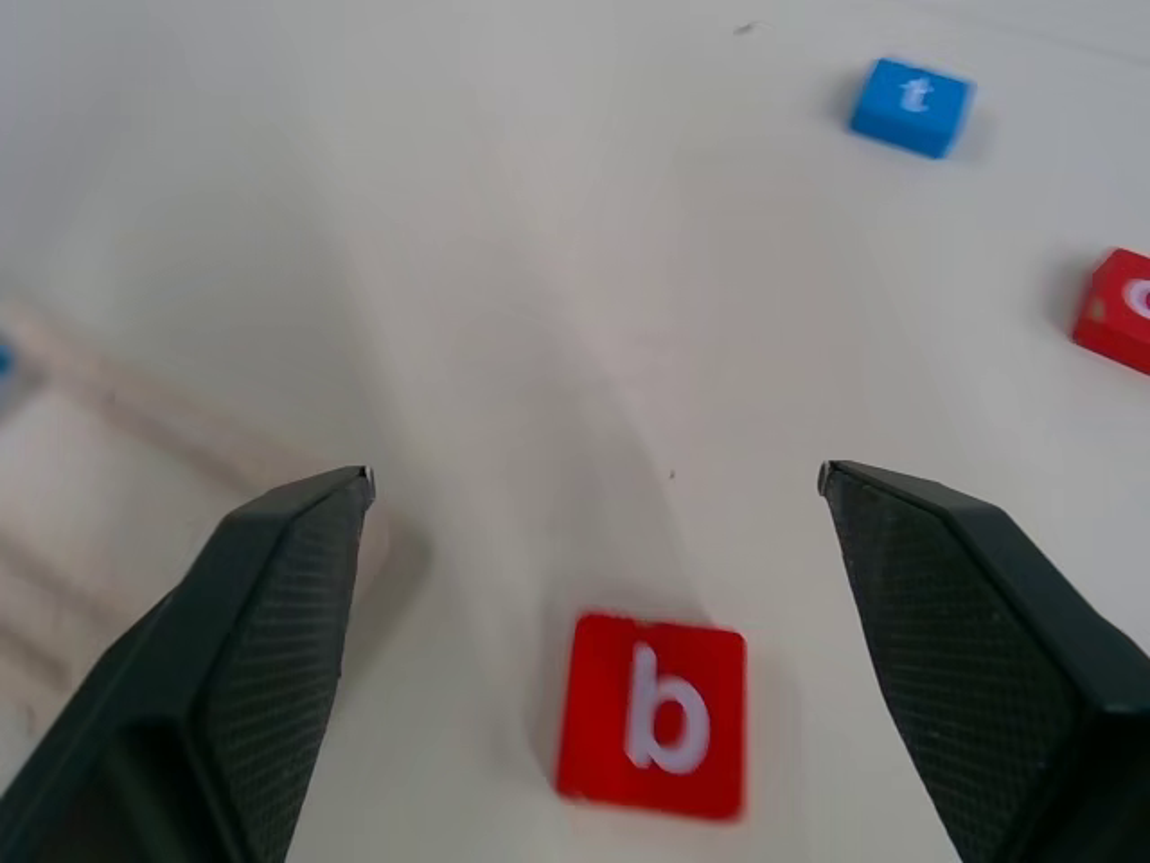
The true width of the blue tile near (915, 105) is 3.1 centimeters.
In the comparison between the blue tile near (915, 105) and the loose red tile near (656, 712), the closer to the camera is the loose red tile.
